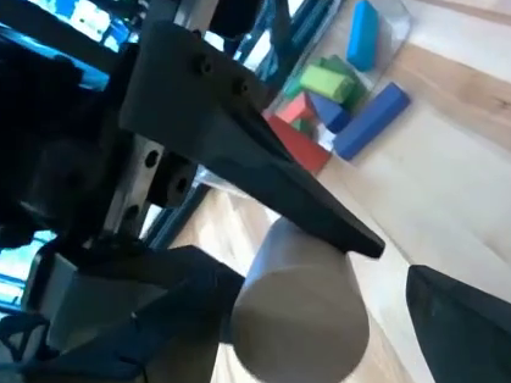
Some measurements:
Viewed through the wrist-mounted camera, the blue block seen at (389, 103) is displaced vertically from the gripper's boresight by 3 centimetres up.
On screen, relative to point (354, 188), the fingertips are lower.
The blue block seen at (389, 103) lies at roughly 33 centimetres from the camera.
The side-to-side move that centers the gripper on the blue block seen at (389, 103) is 8 centimetres right.
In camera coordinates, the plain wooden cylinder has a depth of 8 centimetres.
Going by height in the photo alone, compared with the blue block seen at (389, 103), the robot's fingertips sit lower.
